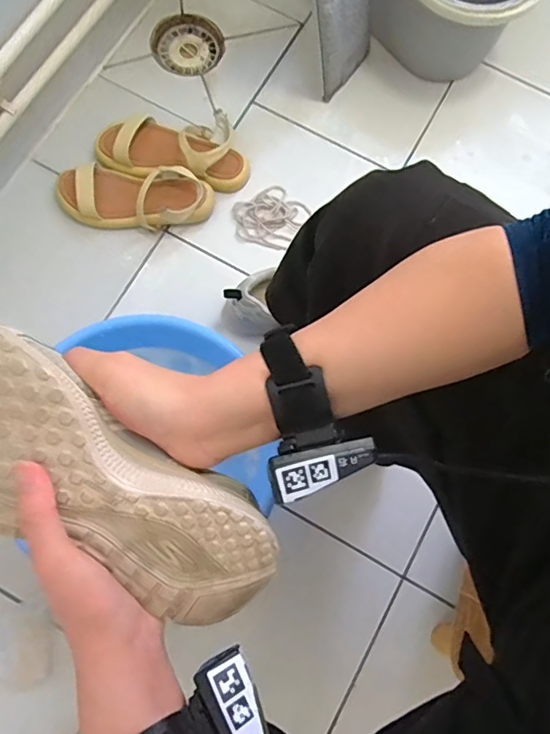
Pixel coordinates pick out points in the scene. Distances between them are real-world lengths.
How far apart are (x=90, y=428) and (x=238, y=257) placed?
0.619 metres

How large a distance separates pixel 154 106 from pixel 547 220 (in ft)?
2.772

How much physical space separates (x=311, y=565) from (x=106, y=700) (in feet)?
1.766

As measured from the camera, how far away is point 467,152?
0.935 metres

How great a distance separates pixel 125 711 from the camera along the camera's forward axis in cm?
27.3

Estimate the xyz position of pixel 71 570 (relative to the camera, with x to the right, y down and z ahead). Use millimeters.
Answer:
(-114, 114, 285)

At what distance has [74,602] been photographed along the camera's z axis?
283mm

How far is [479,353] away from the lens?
301 millimetres

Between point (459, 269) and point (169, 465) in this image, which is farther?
point (169, 465)

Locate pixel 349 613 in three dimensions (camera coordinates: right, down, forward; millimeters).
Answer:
(112, 374, 771)

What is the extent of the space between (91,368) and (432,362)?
0.674ft

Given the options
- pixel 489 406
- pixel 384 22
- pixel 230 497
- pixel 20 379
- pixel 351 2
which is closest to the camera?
pixel 20 379

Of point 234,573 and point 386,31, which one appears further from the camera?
point 386,31

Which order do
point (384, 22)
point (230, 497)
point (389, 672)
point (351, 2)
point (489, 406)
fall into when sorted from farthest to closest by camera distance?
1. point (384, 22)
2. point (351, 2)
3. point (389, 672)
4. point (489, 406)
5. point (230, 497)

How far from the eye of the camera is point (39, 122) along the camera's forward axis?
2.842 feet

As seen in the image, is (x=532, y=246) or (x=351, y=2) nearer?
(x=532, y=246)

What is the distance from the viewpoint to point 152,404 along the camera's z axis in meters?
0.304

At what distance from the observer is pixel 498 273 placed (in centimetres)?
28.5

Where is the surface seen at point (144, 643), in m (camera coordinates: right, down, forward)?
(-0.077, 0.163, 0.299)

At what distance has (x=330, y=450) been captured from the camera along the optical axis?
0.319 metres

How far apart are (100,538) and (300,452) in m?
0.130

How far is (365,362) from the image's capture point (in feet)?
1.001

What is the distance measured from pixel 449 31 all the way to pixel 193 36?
0.478 meters
